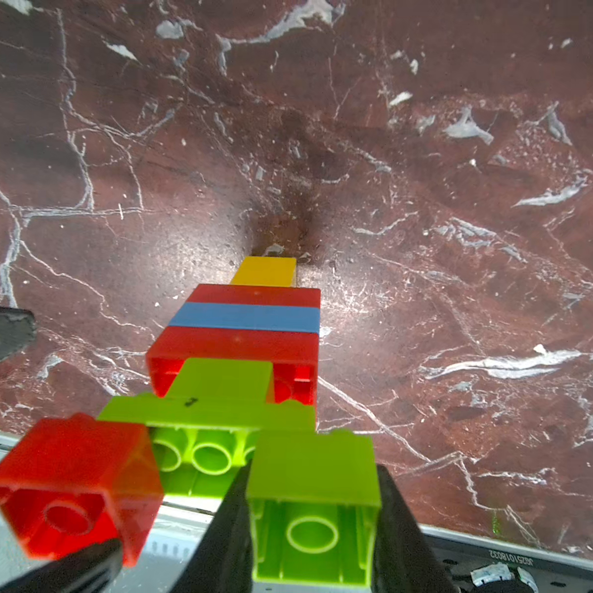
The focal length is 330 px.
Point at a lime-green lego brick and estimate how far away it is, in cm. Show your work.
Pixel: (313, 490)
Edges: (249, 508), (379, 508)
Apparent span = 379 − 249 = 130 px
True span ≈ 3.1 cm
Depth = focal length × true span / apparent span = 330 × 3.1 / 130 = 7.9 cm
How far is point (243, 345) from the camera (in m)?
0.129
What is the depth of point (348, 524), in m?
0.086
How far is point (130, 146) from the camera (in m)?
0.188
